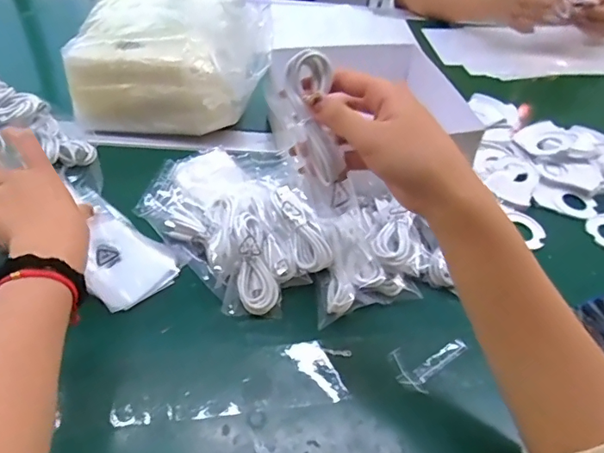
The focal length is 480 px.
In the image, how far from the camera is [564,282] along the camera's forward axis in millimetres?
525

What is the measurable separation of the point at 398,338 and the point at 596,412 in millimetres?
165

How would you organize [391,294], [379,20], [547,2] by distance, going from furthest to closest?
[379,20] → [547,2] → [391,294]

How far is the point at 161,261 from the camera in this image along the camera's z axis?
18.16 inches

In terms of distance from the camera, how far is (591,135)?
0.643 m

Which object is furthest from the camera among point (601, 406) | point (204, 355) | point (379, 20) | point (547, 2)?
point (379, 20)

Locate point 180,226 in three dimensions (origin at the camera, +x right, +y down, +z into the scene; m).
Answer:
(-0.122, 0.000, 0.483)

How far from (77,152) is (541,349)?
504mm

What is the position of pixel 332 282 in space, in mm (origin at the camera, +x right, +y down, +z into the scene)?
(28, 53, 452)

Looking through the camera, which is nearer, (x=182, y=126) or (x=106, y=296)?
(x=106, y=296)

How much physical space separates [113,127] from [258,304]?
1.035ft

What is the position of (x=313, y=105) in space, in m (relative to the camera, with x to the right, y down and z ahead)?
(0.008, -0.084, 0.336)

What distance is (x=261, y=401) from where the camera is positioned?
38.7 centimetres

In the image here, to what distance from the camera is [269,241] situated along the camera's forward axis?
1.514 feet

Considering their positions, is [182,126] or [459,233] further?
[182,126]

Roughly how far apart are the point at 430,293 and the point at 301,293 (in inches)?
4.93

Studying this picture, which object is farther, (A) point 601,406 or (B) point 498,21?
(B) point 498,21

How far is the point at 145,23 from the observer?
0.542m

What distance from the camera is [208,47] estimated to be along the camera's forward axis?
1.794 feet

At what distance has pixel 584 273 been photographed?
51.6 cm

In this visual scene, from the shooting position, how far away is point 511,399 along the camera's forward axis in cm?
32.9

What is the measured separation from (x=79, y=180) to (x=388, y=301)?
366mm

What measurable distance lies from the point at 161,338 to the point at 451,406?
10.15 inches
